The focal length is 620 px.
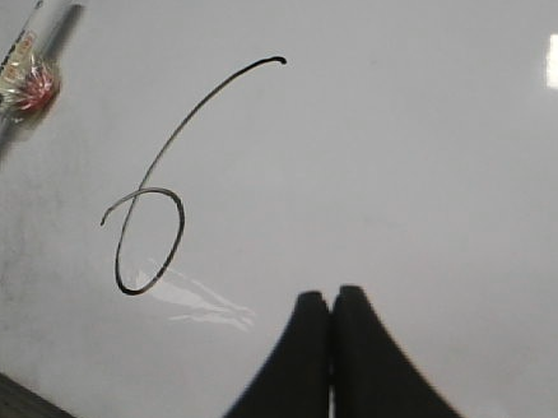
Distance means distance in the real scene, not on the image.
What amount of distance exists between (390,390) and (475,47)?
227 millimetres

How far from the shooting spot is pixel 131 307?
32.3 cm

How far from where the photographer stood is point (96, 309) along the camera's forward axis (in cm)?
33.4

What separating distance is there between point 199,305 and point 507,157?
0.157 meters

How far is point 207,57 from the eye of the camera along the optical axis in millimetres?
349

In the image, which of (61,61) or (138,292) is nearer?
(138,292)

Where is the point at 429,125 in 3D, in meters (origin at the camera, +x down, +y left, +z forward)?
(-0.037, -0.067, 0.272)

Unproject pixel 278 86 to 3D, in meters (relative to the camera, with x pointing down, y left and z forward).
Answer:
(-0.063, 0.000, 0.319)

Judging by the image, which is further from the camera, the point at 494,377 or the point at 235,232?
the point at 235,232

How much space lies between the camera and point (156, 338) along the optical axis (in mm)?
311

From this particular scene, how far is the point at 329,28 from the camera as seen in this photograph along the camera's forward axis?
0.314 metres

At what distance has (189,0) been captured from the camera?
37.0 centimetres

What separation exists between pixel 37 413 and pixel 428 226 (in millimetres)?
215

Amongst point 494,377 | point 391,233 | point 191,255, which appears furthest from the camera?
point 191,255

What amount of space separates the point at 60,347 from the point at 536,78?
0.267 meters

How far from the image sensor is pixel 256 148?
31.5 cm

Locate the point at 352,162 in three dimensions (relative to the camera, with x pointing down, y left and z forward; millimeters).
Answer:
(-21, -34, 286)

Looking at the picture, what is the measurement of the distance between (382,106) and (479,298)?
3.89 inches

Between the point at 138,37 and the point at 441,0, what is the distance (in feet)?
0.614

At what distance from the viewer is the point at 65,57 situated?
40.7cm

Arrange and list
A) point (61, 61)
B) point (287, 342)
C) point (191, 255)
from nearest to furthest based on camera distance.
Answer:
point (287, 342) → point (191, 255) → point (61, 61)

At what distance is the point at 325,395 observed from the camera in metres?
0.083
